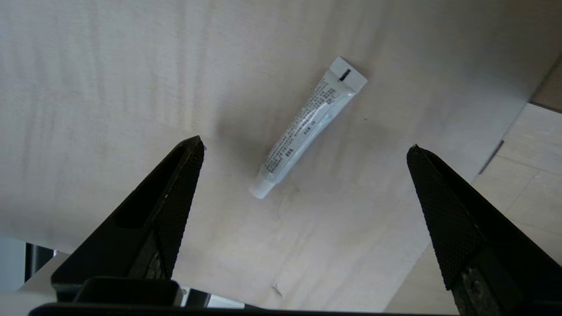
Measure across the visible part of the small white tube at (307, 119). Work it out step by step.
Real span: about 7.1 cm
Opposite edges: (254, 181), (353, 68)
Span in the image = sqrt((353 - 254)^2 + (181 - 68)^2) = 150 px
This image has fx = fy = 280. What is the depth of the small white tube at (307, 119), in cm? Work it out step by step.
Distance from the camera = focal length * real span / span in the image = 280 * 7.1 / 150 = 13.3 cm
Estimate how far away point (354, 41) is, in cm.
11.9
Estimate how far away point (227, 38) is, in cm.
12.3
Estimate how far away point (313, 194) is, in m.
0.152
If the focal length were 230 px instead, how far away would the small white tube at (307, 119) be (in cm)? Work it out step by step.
Distance from the camera = focal length * real span / span in the image = 230 * 7.1 / 150 = 10.9 cm
